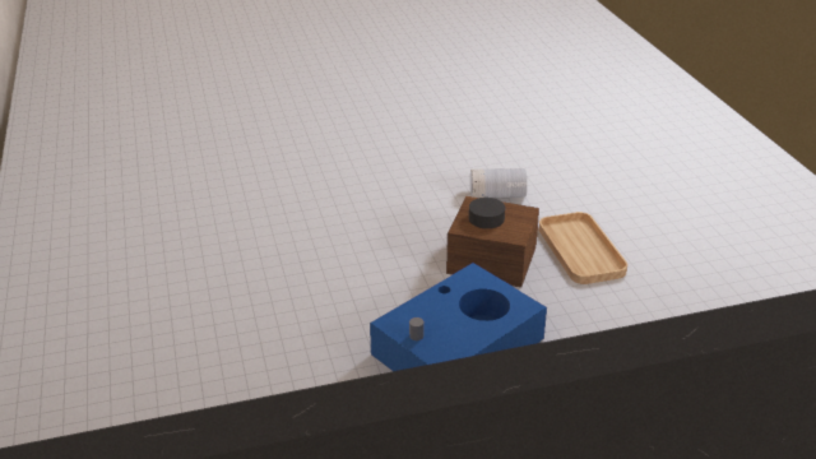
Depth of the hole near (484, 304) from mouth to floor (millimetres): 31 mm
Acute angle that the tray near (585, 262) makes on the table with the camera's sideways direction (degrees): 76°
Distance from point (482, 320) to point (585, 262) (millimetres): 148 mm
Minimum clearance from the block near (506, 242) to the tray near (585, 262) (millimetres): 14 mm
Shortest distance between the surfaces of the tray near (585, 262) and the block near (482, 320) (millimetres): 88 mm
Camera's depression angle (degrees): 34°
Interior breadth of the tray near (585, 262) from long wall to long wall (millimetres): 55 mm
